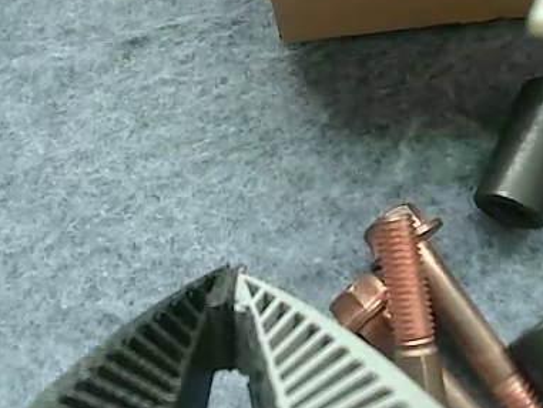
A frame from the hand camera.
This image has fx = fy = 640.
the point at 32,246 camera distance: 18.6 centimeters
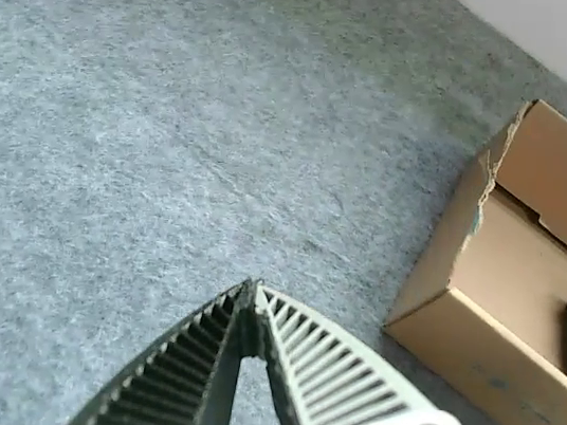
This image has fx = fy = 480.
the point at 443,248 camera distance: 22.2 centimeters
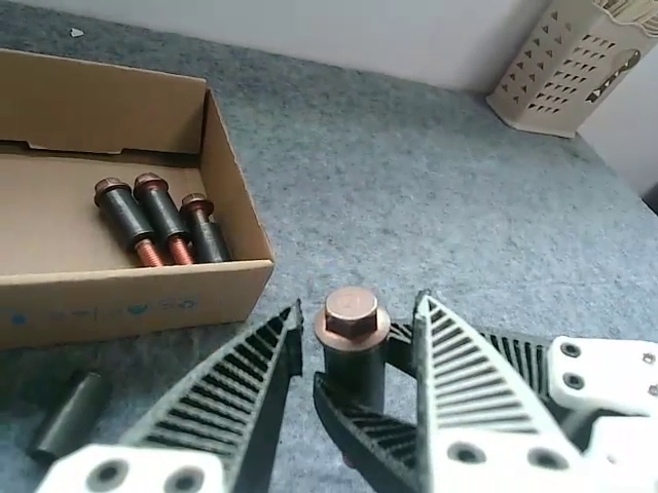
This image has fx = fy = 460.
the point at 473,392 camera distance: 9.0 centimeters
